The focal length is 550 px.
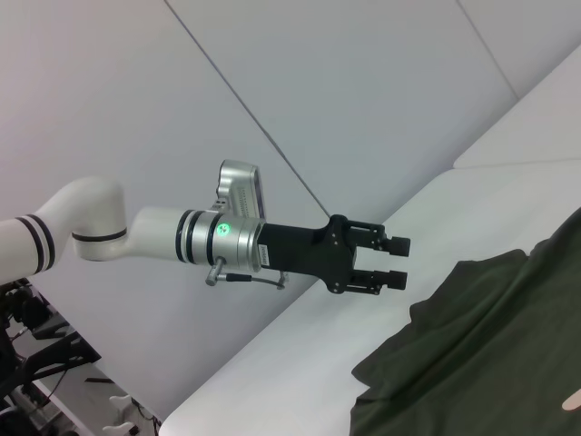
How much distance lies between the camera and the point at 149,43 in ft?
2.633

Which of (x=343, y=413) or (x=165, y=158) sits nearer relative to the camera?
(x=343, y=413)

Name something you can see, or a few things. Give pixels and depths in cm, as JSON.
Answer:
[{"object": "shirt", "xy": [491, 346], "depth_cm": 44.4}]

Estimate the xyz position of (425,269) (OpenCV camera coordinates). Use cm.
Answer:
(15.6, 5.9, 66.2)

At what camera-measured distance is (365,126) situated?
0.906 metres

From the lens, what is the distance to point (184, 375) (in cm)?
86.6

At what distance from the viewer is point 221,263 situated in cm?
57.0

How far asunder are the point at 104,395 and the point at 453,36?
2.578 metres

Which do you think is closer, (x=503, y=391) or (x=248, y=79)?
(x=503, y=391)

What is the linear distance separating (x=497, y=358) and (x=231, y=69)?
1.930ft

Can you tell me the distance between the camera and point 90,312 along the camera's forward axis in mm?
823

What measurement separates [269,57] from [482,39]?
1.231 ft

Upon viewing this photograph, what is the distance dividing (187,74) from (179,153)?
117 mm

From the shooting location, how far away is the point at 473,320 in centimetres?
48.0

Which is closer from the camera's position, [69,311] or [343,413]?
[343,413]

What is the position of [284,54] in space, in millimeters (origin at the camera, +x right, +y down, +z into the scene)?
(-17, -257, 860)

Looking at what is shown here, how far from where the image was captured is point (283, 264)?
0.565m

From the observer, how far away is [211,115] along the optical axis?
839mm
